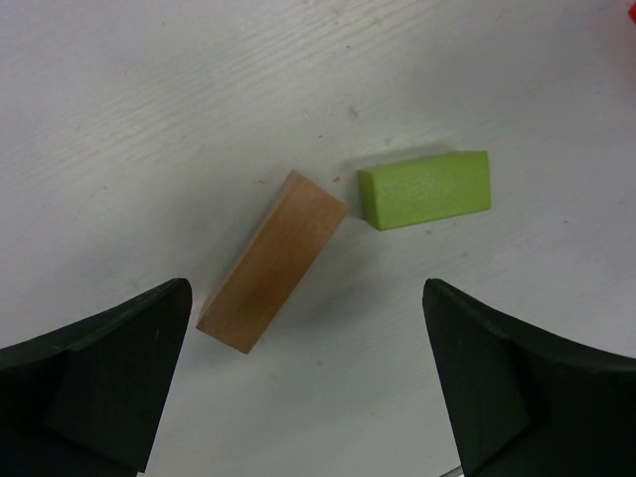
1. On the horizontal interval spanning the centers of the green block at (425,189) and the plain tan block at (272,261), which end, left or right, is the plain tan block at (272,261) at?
Left.
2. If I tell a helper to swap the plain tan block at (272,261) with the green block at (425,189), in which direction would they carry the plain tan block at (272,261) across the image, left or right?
Right.
